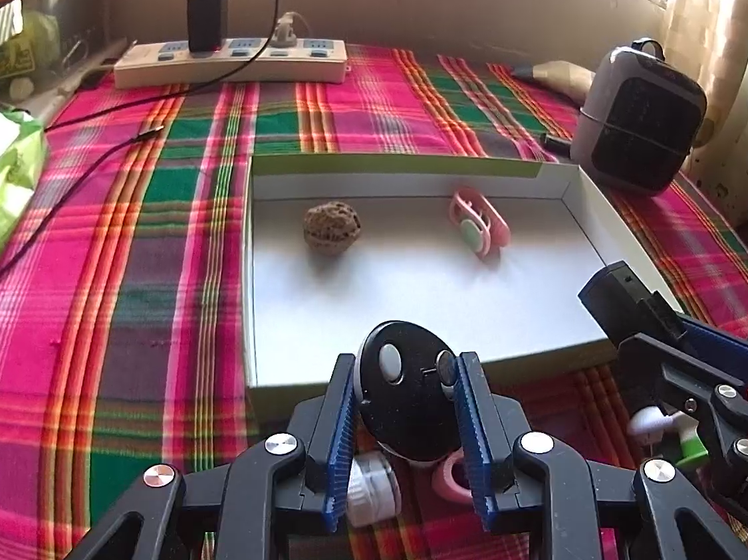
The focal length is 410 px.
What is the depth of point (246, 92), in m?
0.35
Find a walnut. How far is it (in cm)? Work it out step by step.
Position in the image: (330, 227)
Edge pixels: (304, 237), (359, 220)
Span in pixels = √((359 - 304)² + (237 - 220)²) = 58 px
Actual span ≈ 3.2 cm
Depth = focal length · actual span / span in pixels = 410 · 3.2 / 58 = 22.6 cm
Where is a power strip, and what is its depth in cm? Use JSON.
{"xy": [311, 59], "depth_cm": 37.3}
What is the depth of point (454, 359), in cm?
11.8
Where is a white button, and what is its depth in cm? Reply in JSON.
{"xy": [389, 356], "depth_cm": 10.9}
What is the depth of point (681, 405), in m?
0.11
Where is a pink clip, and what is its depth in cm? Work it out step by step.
Position in the image: (481, 224)
Edge pixels: (457, 191), (497, 247)
Span in pixels = √((497 - 457)² + (247 - 191)²) = 69 px
Actual span ≈ 4.6 cm
Depth = focal length · actual span / span in pixels = 410 · 4.6 / 69 = 27.3 cm
